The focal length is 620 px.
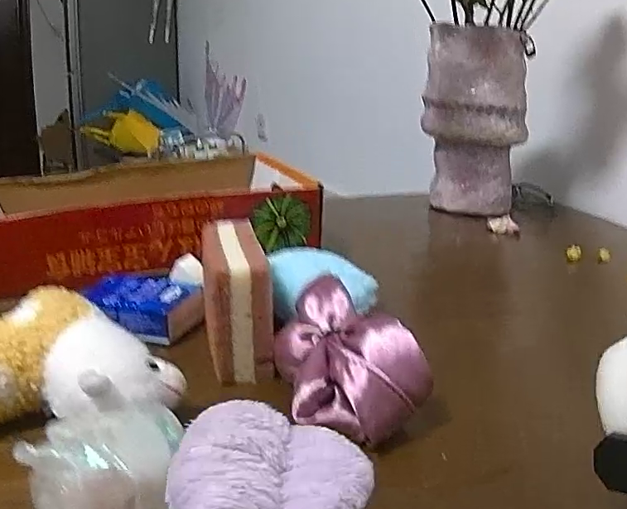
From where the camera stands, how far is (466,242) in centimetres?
65.3

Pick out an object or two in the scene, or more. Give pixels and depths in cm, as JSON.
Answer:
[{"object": "open red cardboard box", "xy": [123, 223], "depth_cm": 48.9}, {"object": "white shimmery pouch", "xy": [98, 480], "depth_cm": 18.0}, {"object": "fluffy lilac headband", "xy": [272, 505], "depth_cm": 13.1}, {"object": "yellow-and-white plush sheep", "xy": [49, 360], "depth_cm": 28.2}, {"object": "upright pink-and-cream sponge block", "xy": [239, 302], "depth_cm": 33.1}, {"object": "pink satin scrunchie", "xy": [355, 376], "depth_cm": 28.1}]

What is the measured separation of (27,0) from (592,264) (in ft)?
15.466

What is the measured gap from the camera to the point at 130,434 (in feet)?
0.656

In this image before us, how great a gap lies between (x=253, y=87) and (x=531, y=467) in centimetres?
201.2

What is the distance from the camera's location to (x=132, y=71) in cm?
298.4

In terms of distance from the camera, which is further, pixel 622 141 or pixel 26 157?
pixel 26 157

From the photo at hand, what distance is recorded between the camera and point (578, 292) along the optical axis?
1.689ft

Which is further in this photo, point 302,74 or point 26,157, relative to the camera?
point 26,157

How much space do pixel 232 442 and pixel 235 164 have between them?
24.10 inches

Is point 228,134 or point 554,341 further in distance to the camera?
point 228,134

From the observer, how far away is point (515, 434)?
302mm

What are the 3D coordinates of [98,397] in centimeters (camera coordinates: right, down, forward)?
(-9.3, 6.0, 25.2)

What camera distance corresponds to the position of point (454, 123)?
2.425 ft

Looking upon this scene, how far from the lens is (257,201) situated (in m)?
0.522

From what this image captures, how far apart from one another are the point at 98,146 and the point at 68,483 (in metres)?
2.939

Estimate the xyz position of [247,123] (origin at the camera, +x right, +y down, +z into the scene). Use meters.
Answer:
(-0.233, -0.481, 2.222)

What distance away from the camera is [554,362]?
384 mm
